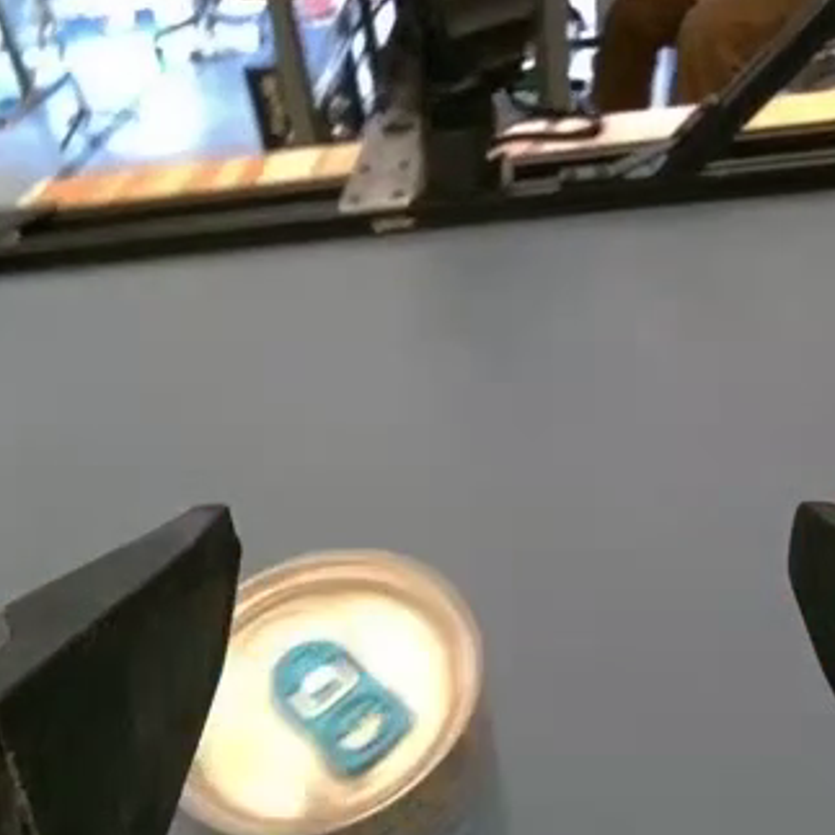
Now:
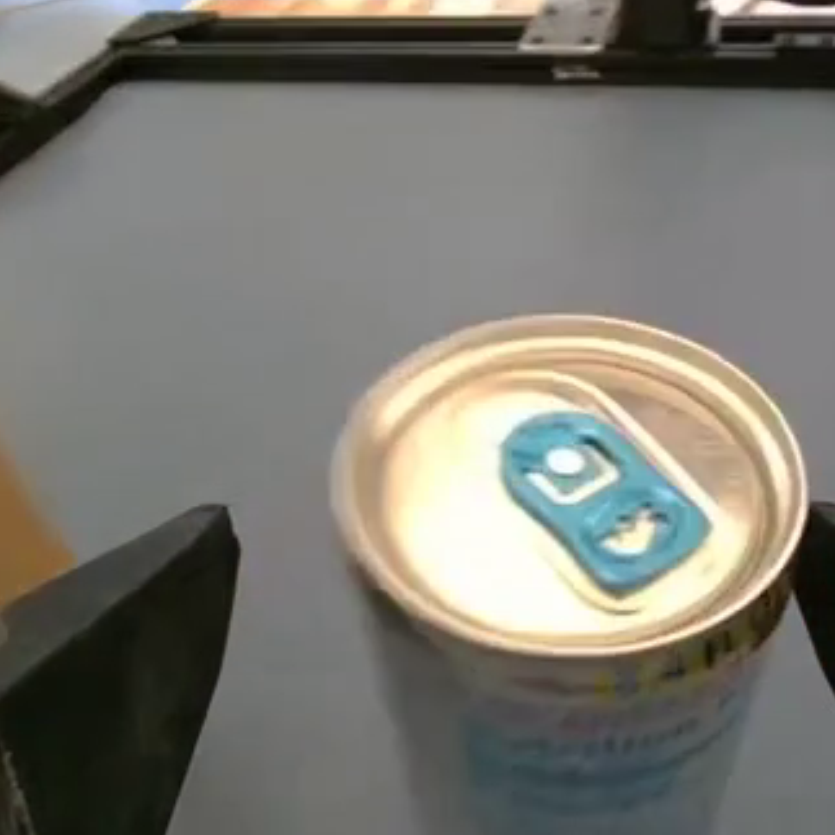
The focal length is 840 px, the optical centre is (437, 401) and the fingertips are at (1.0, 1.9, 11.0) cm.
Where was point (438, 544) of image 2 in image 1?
[235, 766]
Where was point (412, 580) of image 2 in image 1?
[223, 802]
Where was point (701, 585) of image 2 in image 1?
[411, 757]
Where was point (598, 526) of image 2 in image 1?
[338, 728]
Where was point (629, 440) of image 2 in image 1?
[358, 656]
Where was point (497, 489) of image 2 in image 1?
[269, 713]
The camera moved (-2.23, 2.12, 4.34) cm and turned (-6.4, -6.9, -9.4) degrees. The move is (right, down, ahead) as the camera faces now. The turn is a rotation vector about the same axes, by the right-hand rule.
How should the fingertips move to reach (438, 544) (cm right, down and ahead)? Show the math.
In image 1: (235, 766)
Lens distortion: small
Corrected for the turn = (235, 766) rotated by (6.4, 6.9, 9.4) degrees = (299, 625)
Disparity in x = 299 - 438 = -139 px
Pixels from centre = 299 - 437 = -138 px
Depth = (focal length * move right - pixels from centre * move ahead) / disparity = (840 * (-2.23) - (-138) * 4.34) / (-139) = (-1873.2 - (-598.92)) / (-139) = -1274.28 / (-139) = 9.2 cm
Right of the camera = (x - centre x) * depth / focal length = (438 - 437) * 9.2 / 840 = 0.0 cm
Down from the camera = (y - centre y) * depth / focal length = (544 - 401) * 9.2 / 840 = 1.6 cm
From the fingertips = (right, down, depth) - fingertips = (0.0, 1.6, 9.2) - (1.0, 1.9, 11.0) = (-1.0, -0.3, -1.8) cm
Would closing now pinch that exact spot? yes
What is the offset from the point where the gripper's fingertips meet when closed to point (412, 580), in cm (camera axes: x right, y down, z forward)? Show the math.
In image 1: (223, 802)
Lens distortion: small
Corrected for the turn = (223, 802) rotated by (6.4, 6.9, 9.4) degrees = (284, 655)
Disparity in x = 284 - 412 = -128 px
Pixels from centre = 284 - 437 = -153 px
Depth = (focal length * move right - pixels from centre * move ahead) / disparity = (840 * (-2.23) - (-153) * 4.34) / (-128) = (-1873.2 - (-664.02)) / (-128) = -1209.18 / (-128) = 9.4 cm
Right of the camera = (x - centre x) * depth / focal length = (412 - 437) * 9.4 / 840 = -0.3 cm
Down from the camera = (y - centre y) * depth / focal length = (580 - 401) * 9.4 / 840 = 2.0 cm
From the fingertips = (right, down, depth) - fingertips = (-0.3, 2.0, 9.4) - (1.0, 1.9, 11.0) = (-1.3, 0.1, -1.6) cm
Would closing now pinch that exact spot? yes
